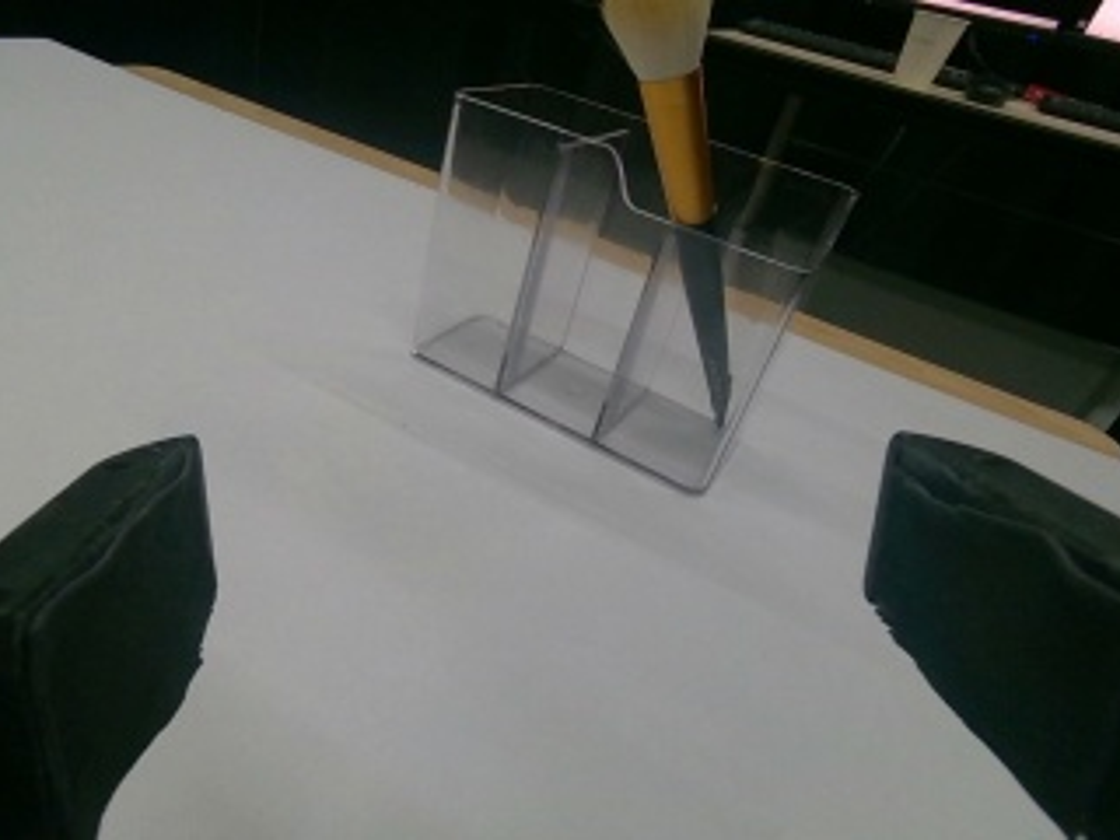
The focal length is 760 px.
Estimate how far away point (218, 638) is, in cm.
17.9
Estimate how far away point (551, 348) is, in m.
0.272
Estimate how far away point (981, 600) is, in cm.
7.4
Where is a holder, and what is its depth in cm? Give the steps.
Position in the image: (610, 313)
Opposite edges: (441, 177), (776, 344)
Span in the image = sqrt((776 - 441)^2 + (344 - 177)^2) = 374 px
True span: about 12.5 cm
Distance from the camera = focal length * true span / span in the image = 760 * 12.5 / 374 = 25.4 cm
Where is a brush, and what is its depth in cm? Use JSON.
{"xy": [666, 68], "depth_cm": 19.2}
